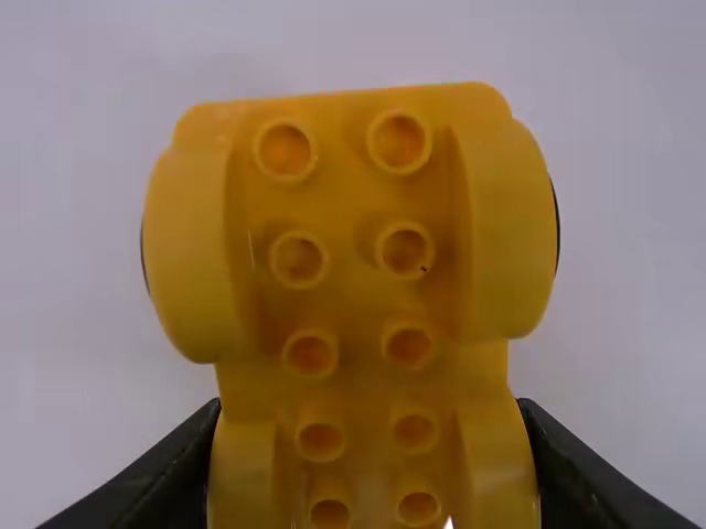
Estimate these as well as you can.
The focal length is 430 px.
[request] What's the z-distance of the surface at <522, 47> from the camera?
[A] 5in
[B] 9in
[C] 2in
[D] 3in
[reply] A
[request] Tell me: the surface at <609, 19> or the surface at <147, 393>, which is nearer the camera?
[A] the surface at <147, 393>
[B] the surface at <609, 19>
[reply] B
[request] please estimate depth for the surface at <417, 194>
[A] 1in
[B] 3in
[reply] B
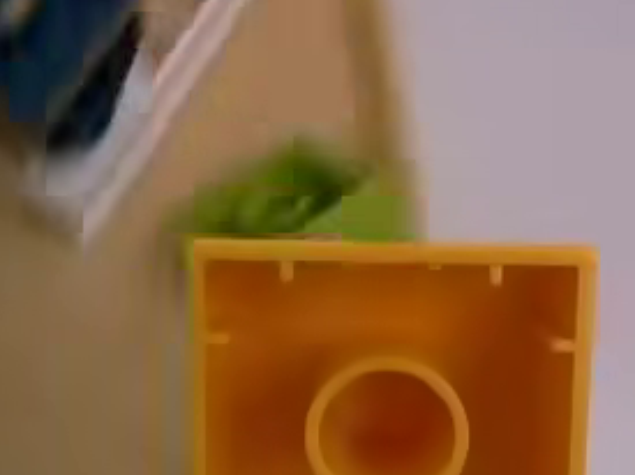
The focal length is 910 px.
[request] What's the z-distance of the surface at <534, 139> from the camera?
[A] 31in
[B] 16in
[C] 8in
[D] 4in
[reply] C
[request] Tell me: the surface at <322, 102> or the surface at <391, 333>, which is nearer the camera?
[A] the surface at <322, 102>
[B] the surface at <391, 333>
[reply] B
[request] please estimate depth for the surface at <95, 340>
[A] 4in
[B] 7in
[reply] B
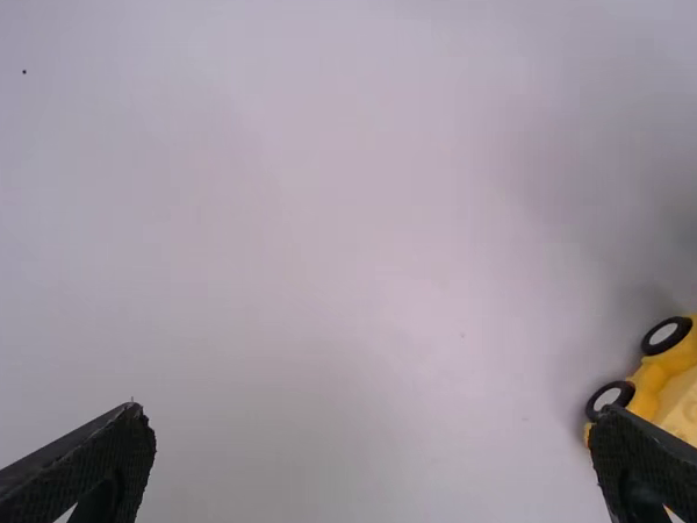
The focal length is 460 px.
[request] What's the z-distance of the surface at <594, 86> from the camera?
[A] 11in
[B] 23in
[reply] A
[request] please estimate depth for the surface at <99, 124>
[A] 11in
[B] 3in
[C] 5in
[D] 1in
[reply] A
